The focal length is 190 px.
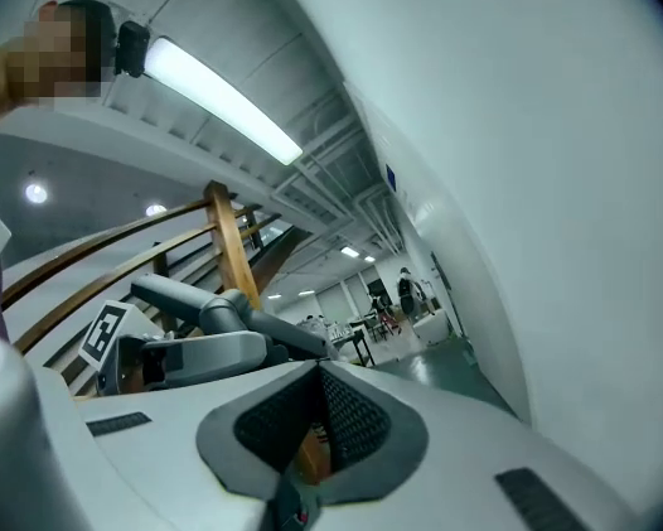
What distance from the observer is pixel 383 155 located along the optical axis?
128.6 cm

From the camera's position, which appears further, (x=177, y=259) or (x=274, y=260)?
(x=177, y=259)

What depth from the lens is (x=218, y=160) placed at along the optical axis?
4.424 ft

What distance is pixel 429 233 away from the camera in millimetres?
1328

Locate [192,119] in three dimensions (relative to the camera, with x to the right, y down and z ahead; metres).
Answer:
(-0.993, -1.063, 0.945)

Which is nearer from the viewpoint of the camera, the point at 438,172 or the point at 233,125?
the point at 438,172

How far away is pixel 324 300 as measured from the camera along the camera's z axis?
4.773 meters

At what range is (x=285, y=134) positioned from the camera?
116.0cm

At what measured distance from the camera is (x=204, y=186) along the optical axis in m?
1.312

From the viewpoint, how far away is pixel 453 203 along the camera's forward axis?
0.677 m

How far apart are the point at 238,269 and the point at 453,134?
4.173ft

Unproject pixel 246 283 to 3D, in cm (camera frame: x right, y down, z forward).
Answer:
(-55.6, 11.8, 116.2)

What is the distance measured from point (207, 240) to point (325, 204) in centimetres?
182.8

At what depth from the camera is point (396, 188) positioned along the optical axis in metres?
1.535

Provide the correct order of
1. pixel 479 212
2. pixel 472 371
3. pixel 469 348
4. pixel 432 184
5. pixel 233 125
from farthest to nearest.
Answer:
pixel 469 348 → pixel 472 371 → pixel 233 125 → pixel 432 184 → pixel 479 212

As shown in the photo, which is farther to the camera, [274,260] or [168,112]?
[274,260]

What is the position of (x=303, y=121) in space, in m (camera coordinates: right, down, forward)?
(-0.237, -1.279, 1.417)

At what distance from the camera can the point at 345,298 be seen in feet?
15.108

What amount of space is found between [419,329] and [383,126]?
12.476 ft

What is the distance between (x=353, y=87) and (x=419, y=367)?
2.978m

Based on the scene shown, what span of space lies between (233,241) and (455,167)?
4.343 feet

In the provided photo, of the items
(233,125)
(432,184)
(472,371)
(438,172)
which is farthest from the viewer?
(472,371)

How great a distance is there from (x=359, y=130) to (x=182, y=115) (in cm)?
146.4
